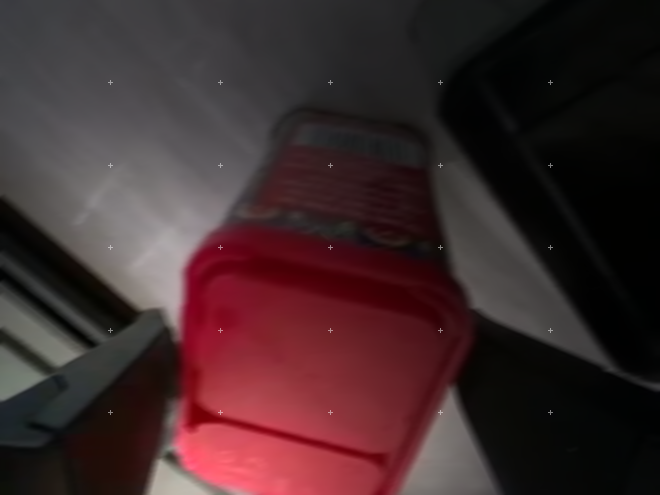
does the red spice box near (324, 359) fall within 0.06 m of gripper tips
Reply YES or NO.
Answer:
YES
